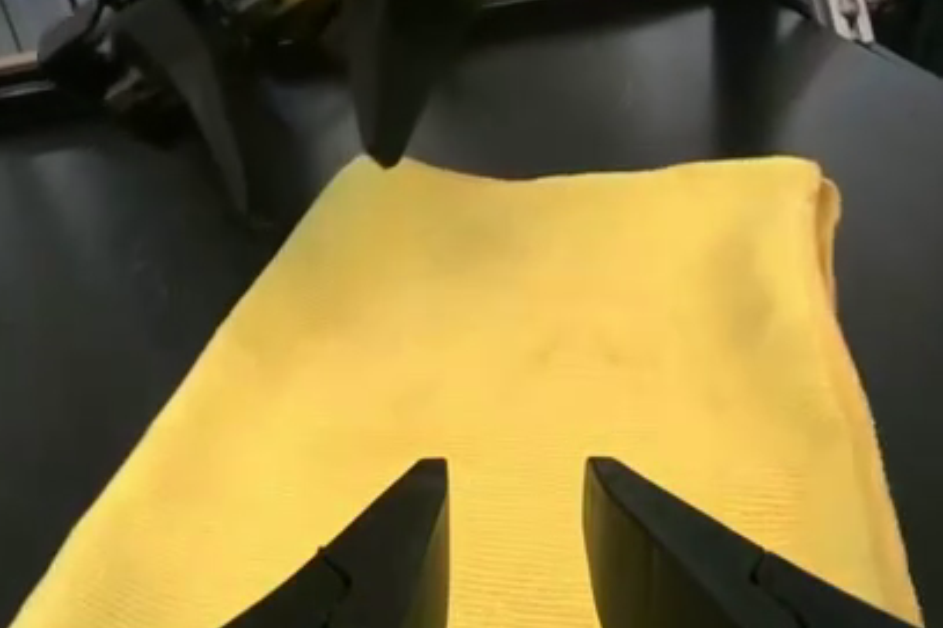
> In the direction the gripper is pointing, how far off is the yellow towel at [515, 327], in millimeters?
135mm
